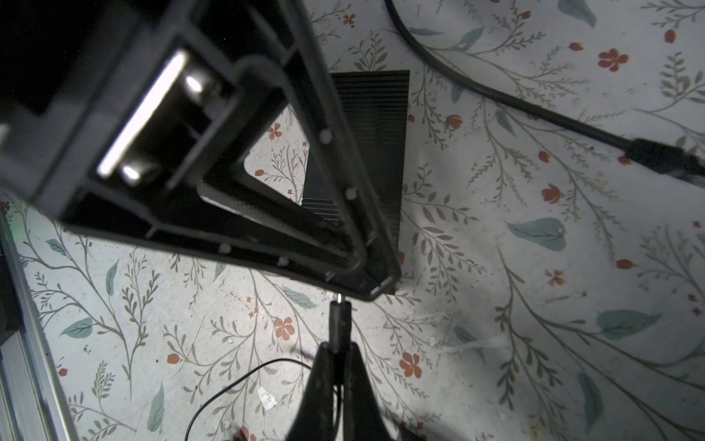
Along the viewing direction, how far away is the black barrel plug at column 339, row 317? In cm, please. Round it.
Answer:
~9 cm
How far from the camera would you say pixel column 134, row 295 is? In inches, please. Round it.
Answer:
~8 in
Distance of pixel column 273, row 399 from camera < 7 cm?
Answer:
no
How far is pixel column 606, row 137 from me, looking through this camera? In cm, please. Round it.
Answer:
~16 cm
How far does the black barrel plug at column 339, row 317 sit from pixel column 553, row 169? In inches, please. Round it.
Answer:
~7 in
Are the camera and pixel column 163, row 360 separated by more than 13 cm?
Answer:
yes
